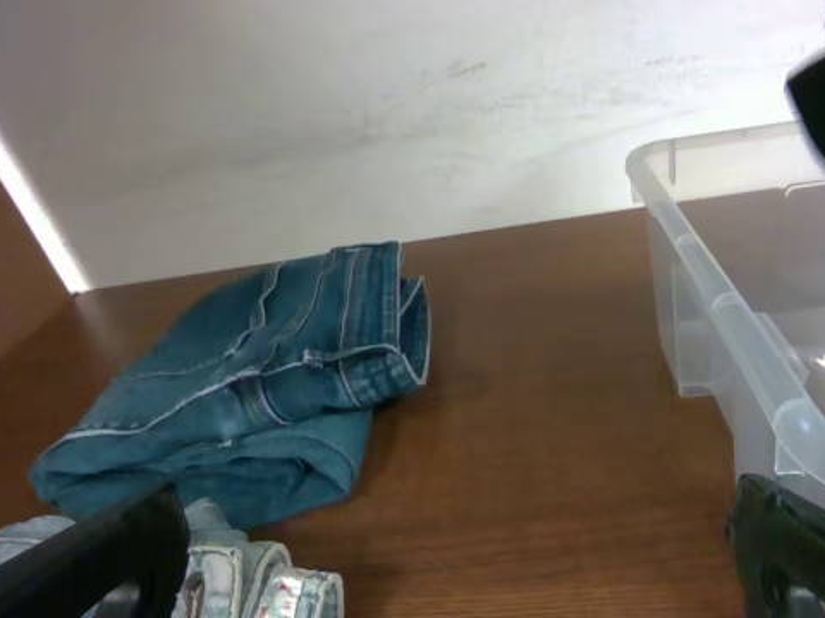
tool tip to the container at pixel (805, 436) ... 9 centimetres
